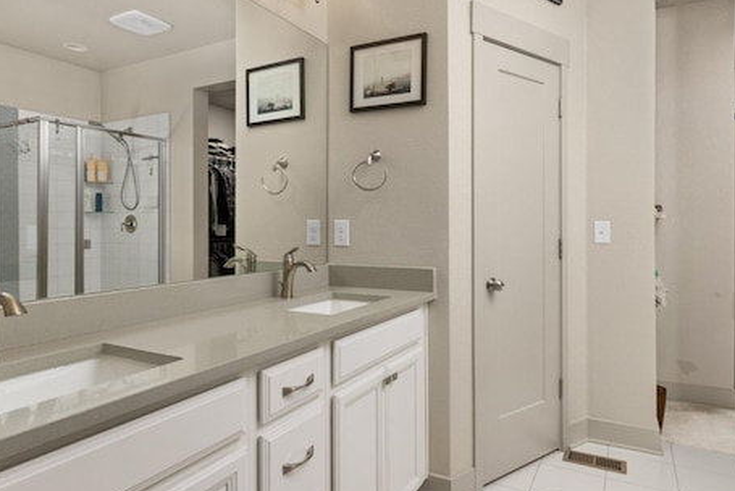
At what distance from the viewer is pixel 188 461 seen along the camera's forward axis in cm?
106

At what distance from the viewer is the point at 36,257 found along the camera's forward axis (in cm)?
137

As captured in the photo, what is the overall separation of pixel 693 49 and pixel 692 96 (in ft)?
0.98

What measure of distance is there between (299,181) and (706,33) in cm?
280

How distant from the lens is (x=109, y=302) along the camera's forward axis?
1531 millimetres

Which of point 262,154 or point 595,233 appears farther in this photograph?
point 595,233

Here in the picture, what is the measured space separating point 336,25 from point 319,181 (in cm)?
76

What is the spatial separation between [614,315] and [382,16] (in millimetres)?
1965

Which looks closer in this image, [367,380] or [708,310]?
[367,380]

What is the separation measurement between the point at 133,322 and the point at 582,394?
2335mm

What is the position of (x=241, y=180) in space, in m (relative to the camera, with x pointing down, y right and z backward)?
(-0.26, -0.50, -2.07)

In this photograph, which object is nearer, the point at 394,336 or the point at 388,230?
the point at 394,336

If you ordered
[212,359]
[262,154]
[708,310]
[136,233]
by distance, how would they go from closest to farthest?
[212,359] < [136,233] < [262,154] < [708,310]

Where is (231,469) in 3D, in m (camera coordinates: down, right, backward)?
(0.49, -0.30, -1.16)

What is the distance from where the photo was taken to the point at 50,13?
1.39m

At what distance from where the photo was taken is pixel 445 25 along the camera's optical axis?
85.5 inches

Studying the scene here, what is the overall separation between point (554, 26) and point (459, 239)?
1.32m

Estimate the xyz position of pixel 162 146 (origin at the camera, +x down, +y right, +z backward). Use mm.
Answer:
(-328, -675, -1717)

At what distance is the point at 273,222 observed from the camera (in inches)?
87.4

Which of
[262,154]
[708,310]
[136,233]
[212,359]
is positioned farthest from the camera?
[708,310]

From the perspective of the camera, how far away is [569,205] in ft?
8.93

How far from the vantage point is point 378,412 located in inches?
70.3

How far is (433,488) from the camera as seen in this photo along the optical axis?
222cm
